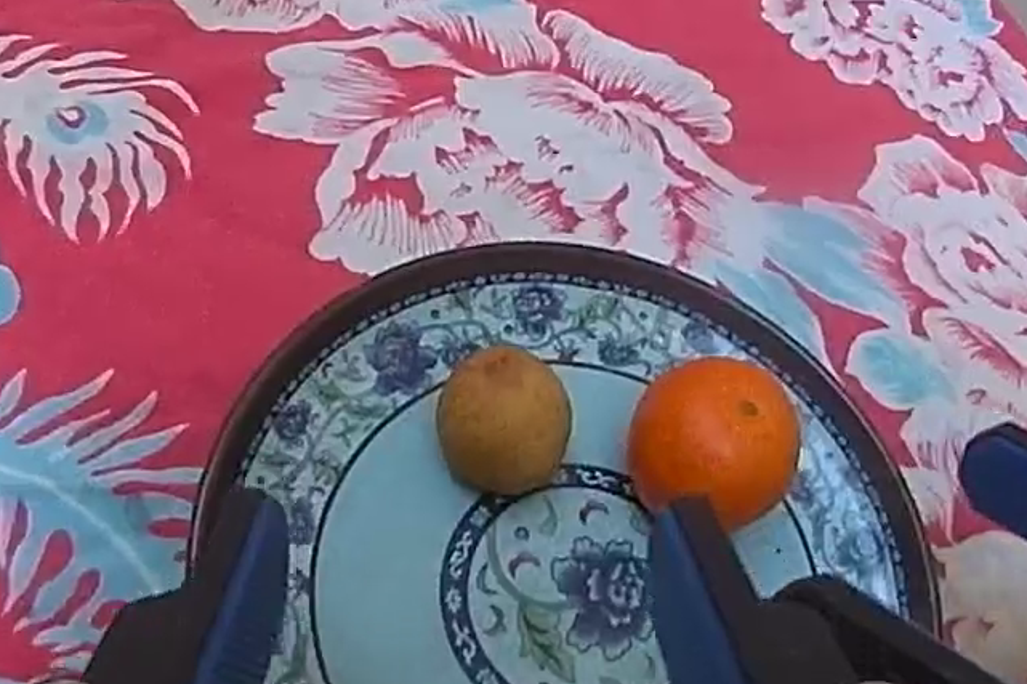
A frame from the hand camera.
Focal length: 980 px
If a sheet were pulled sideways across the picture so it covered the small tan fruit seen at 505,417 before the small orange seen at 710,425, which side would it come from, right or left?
Left
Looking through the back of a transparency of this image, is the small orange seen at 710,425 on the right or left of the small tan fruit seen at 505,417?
Left
